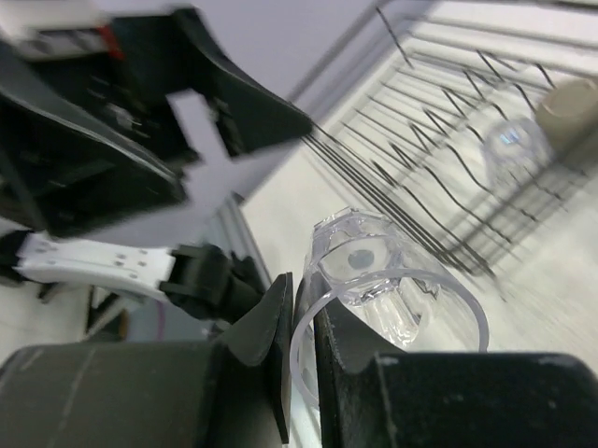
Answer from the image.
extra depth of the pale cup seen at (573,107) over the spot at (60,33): 125 millimeters
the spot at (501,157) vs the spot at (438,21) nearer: the spot at (501,157)
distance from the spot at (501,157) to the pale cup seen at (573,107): 73 millimeters
